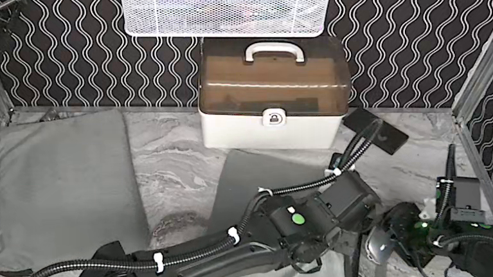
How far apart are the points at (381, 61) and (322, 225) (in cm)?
68.7
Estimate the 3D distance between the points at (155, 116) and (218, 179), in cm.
27.1
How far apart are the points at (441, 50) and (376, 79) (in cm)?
15.8
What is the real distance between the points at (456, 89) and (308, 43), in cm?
45.8
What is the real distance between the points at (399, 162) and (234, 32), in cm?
50.7
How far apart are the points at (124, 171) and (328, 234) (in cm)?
57.6
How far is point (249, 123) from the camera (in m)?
1.04
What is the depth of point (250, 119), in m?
1.02
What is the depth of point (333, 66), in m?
1.12
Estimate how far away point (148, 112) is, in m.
1.25
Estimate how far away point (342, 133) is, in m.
1.19
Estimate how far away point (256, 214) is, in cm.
58.1
